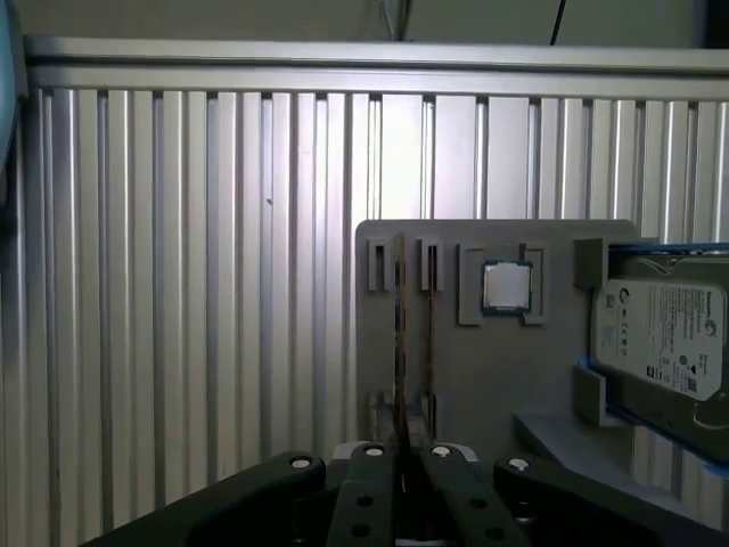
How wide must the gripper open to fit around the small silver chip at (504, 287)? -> 0.033 m
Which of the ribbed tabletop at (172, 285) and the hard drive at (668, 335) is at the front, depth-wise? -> the hard drive
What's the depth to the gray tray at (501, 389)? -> 0.327 m
